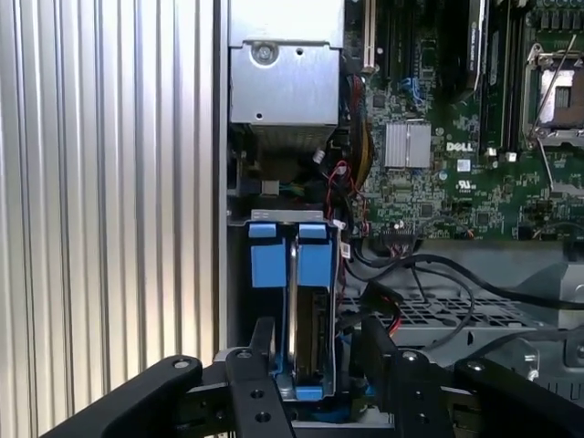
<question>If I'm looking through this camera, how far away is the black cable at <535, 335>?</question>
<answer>about 25.3 cm</answer>
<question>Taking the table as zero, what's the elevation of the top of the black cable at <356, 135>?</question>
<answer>about 9.0 cm</answer>
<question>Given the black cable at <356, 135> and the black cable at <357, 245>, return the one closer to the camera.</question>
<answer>the black cable at <356, 135></answer>
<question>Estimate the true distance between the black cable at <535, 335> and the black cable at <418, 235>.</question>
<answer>about 13.4 cm</answer>
